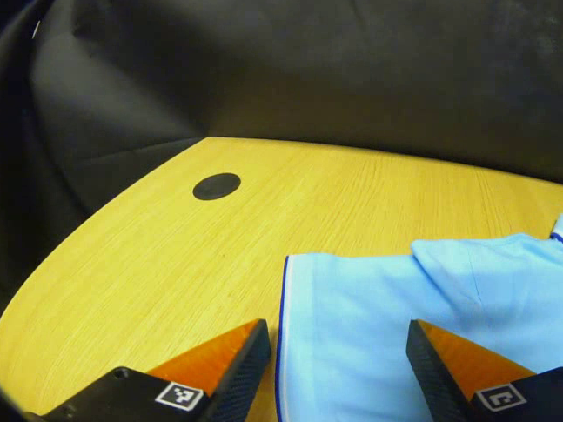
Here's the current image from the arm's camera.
which one is more distant the spot at (387,379) or the spot at (191,53) The spot at (191,53).
How far off is the outspread sleeve at pixel (342,309) from whoever took this picture? 14.6 cm.
Please determine whether the spot at (131,100) is closer to the camera than the spot at (277,318). No.
Depth check: is the spot at (360,340) in front of the spot at (250,31) from the camera's point of view? Yes.
Tell me how far it is between the spot at (387,379) and the outspread sleeve at pixel (342,309). 5.3 cm.
How far away from the viewer does the spot at (172,280) sit? 17.7 cm.
what is distance between the spot at (191,53) and the spot at (277,318) 35.5 cm.
